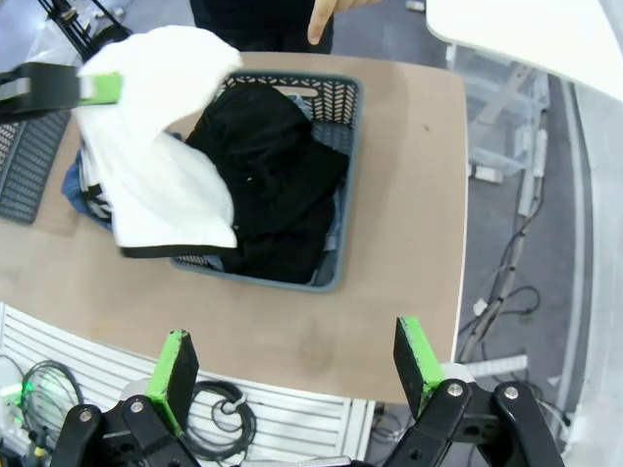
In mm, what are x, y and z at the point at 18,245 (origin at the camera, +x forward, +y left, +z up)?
(600, 655, -23)

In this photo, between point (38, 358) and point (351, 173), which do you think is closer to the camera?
point (351, 173)

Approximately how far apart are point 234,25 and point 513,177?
137.2 centimetres

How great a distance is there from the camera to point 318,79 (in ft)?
1.591

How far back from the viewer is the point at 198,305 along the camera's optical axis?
54.4cm

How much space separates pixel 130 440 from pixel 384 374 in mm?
478

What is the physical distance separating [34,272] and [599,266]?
6.623 ft

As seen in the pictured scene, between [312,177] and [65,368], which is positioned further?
[65,368]

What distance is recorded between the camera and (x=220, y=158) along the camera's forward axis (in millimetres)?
426

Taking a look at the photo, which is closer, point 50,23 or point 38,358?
point 38,358

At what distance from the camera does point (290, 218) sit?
0.456 meters

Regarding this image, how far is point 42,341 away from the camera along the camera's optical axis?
0.692m

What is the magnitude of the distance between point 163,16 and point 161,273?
2063 millimetres

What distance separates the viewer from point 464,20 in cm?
64.5

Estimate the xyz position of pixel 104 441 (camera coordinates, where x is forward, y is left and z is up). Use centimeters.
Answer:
(7.6, 5.9, -5.9)

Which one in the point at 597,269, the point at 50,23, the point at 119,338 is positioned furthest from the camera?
the point at 50,23

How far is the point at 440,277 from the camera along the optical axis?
0.527m

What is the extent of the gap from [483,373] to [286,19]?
143.6cm

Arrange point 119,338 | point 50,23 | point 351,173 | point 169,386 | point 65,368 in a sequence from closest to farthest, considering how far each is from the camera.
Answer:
point 169,386, point 351,173, point 119,338, point 65,368, point 50,23

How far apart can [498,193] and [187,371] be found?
1638mm

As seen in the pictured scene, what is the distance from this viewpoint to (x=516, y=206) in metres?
1.442

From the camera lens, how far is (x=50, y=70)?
149 millimetres

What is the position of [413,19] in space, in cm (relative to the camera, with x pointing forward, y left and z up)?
(170.0, -57.6, 121.4)
